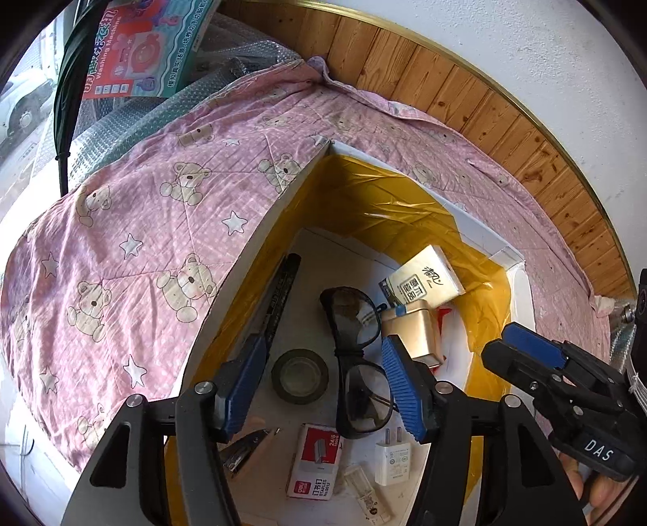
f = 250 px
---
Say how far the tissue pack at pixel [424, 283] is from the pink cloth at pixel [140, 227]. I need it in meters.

About 0.304 m.

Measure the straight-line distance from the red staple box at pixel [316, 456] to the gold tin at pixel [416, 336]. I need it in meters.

About 0.136 m.

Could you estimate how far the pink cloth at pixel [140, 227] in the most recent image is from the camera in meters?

About 0.219 m.

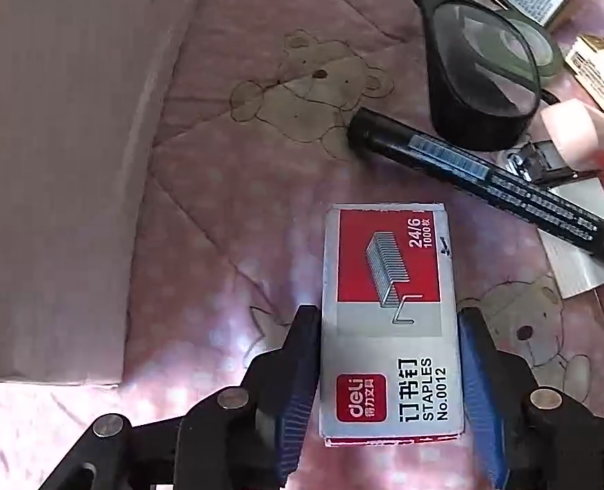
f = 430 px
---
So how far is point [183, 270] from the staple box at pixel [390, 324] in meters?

About 0.069 m.

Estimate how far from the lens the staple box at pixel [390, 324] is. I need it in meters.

About 0.114 m.

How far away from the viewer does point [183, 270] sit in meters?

About 0.137 m.

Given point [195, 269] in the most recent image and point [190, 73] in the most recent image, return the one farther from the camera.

Point [190, 73] in the most recent image.

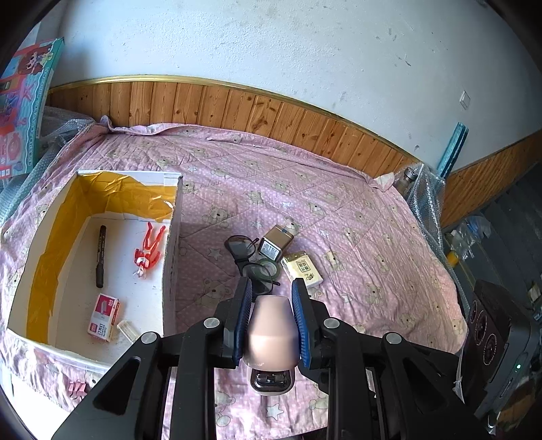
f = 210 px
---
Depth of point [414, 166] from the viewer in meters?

About 0.852 m.

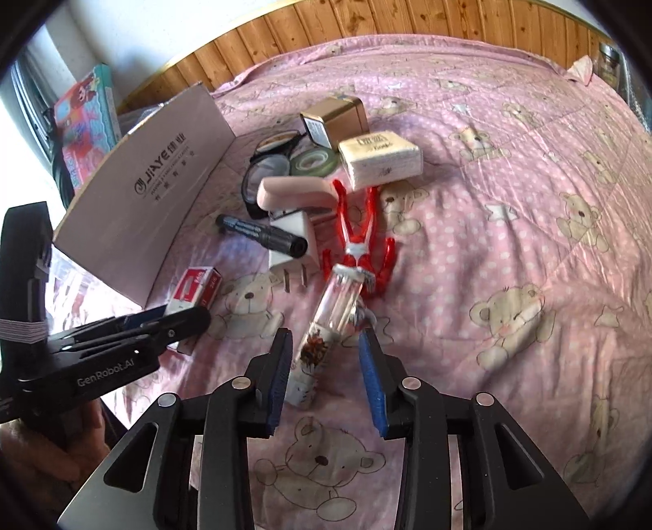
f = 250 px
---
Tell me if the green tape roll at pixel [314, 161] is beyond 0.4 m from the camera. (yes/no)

No.

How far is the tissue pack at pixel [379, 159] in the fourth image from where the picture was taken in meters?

About 0.161 m.

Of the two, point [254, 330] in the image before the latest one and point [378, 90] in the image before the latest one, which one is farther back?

Point [378, 90] in the image before the latest one.

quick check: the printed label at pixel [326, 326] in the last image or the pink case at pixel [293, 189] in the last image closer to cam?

The printed label.

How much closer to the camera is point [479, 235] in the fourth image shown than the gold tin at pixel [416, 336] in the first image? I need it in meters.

0.062 m.

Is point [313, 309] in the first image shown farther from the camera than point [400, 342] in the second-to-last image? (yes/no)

Yes.

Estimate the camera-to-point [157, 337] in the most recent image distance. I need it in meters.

About 0.117 m.

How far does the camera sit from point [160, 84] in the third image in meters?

About 0.502 m.

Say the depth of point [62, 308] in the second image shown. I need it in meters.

About 0.091 m.

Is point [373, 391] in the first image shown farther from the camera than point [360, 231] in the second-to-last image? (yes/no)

No.

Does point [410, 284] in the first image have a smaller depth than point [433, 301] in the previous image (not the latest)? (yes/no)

Yes.

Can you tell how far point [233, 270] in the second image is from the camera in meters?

About 0.138 m.

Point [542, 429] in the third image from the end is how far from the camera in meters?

About 0.065 m.

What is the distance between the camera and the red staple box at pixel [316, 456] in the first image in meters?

About 0.163 m.

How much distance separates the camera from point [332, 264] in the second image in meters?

About 0.126 m.

